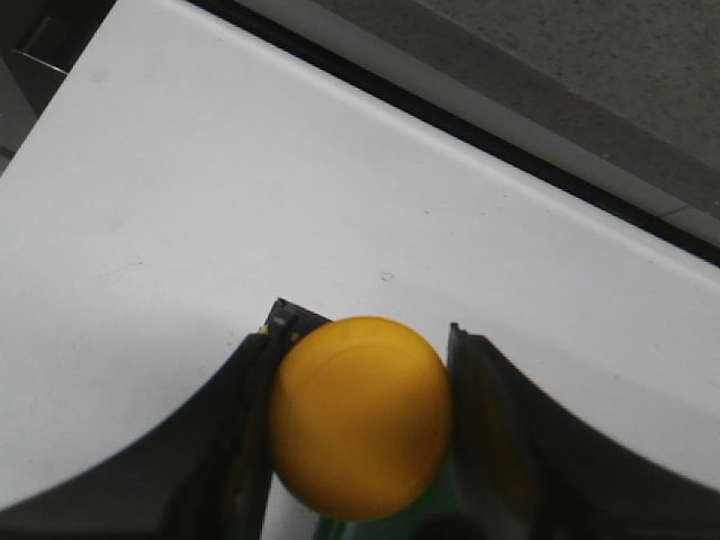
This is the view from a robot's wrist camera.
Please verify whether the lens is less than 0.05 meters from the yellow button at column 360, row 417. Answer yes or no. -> no
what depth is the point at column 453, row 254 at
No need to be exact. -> 0.38 meters
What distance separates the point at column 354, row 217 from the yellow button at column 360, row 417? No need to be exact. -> 0.26 meters
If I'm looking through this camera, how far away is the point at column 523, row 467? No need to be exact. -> 0.08 meters
